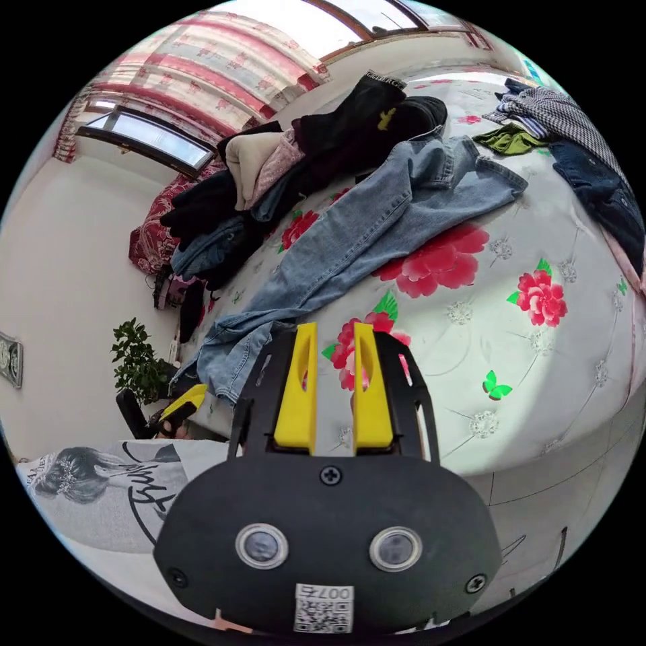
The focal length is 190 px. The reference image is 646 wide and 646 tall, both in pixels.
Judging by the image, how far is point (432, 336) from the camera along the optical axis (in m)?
0.233

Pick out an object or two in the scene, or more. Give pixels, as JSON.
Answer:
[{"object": "potted plant", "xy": [138, 367]}]

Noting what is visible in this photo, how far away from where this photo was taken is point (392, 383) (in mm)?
77

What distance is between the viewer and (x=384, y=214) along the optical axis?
0.281m

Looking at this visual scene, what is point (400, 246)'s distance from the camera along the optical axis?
0.939ft

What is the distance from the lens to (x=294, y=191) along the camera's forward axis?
1.707ft

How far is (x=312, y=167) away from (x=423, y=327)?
504mm

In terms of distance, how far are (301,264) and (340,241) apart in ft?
0.291

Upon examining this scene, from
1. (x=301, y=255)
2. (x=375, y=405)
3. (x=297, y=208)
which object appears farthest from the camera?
(x=297, y=208)

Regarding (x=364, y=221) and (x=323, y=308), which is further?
(x=323, y=308)

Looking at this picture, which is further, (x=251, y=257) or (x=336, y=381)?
(x=251, y=257)

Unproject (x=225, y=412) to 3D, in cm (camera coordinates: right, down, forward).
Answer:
(-32.0, 26.4, 52.0)

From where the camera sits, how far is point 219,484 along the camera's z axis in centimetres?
4.0

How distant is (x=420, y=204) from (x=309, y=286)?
0.263 m

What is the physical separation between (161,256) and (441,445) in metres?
1.518

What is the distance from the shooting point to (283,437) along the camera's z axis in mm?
61

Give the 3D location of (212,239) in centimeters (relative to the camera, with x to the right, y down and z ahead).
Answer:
(-43.9, -34.9, 60.8)

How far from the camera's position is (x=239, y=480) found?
0.136 ft
